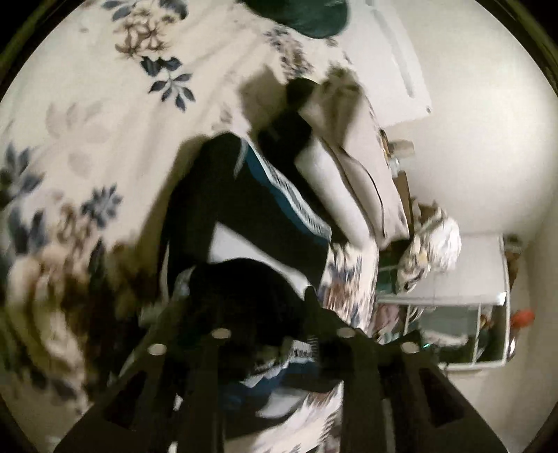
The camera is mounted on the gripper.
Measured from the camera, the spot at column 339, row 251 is 424 millimeters away.
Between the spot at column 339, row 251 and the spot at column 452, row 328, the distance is 3745 millimeters.
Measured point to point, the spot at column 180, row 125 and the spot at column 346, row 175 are 209 millimeters apart.
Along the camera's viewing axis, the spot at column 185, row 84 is 159 millimeters out.
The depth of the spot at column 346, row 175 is 266 millimeters.
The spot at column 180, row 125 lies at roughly 163 millimeters from the camera.
